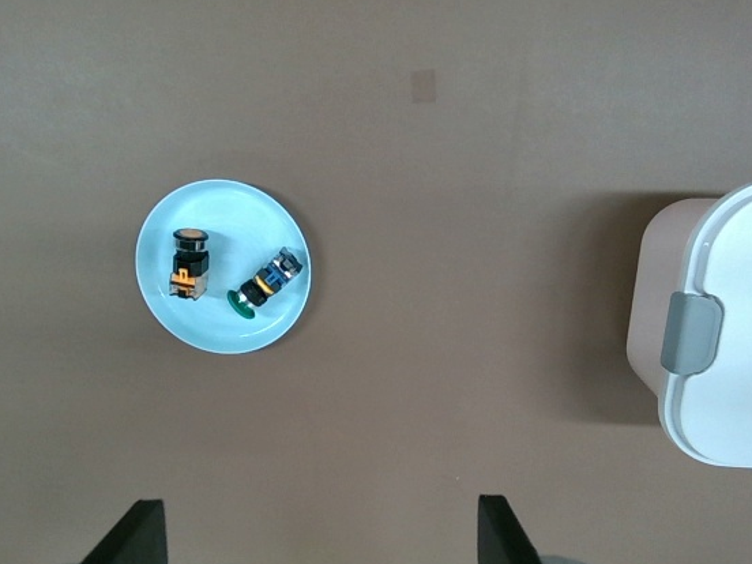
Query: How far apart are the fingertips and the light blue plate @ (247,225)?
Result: 0.427 meters
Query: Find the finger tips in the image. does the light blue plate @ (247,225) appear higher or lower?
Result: higher
